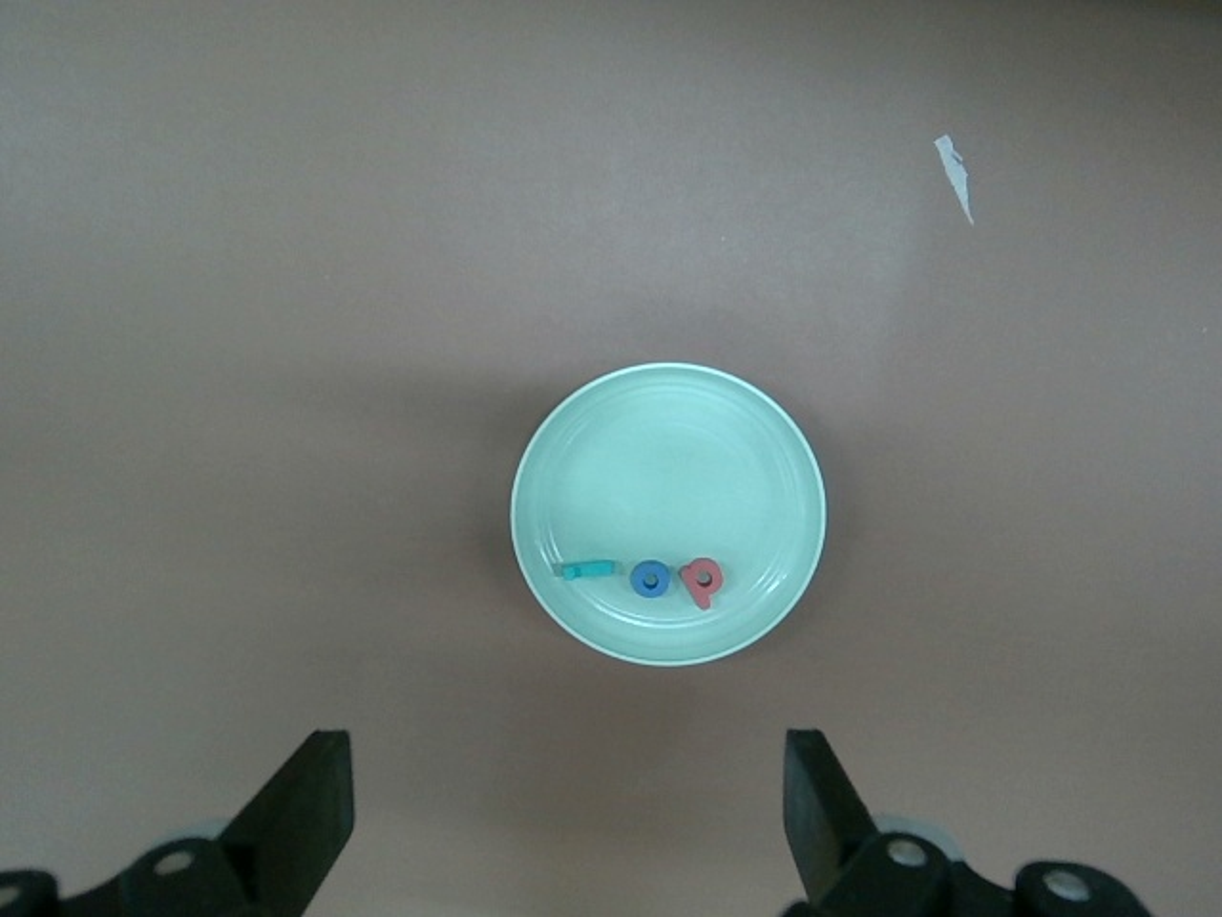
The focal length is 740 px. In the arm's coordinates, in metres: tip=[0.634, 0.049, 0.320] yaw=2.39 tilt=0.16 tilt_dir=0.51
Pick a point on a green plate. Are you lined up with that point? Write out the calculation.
Green plate: at (671, 440)
Going straight down, the gripper lands at: (625, 444)
Gap right in the picture: about 0.029 m
Gap up in the picture: about 0.003 m
Picture right, in the arm's axes = (cos(yaw), sin(yaw)) = (cos(2.39), sin(2.39)) = (-0.731, 0.683)
Picture up, in the arm's axes = (-sin(yaw), cos(yaw)) = (-0.683, -0.731)
Move = gap right * picture right + gap up * picture up = 0.029 * (-0.731, 0.683) + 0.003 * (-0.683, -0.731) = (-0.023, 0.018) m
Goal = tip + move = (0.634, 0.049) + (-0.023, 0.018) = (0.611, 0.067) m
Distance to move = sqrt((-0.023)^2 + 0.018^2) = 0.029 m
Lined up (within 0.02 m)? 0.029 >= 0.02, so no
